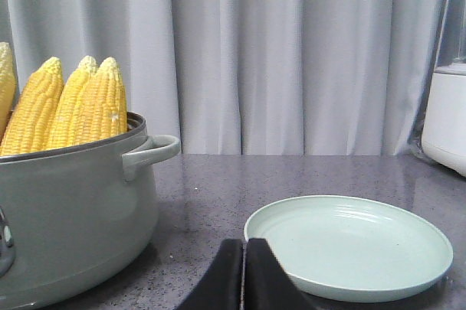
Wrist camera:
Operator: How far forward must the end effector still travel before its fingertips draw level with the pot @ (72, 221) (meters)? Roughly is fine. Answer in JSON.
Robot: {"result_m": 0.16}
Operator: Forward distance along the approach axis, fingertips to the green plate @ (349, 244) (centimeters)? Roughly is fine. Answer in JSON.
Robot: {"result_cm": 25}
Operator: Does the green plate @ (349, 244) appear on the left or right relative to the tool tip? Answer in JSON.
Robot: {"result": "right"}
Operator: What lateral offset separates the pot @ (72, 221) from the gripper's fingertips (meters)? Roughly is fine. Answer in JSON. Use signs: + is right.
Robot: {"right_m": -0.13}
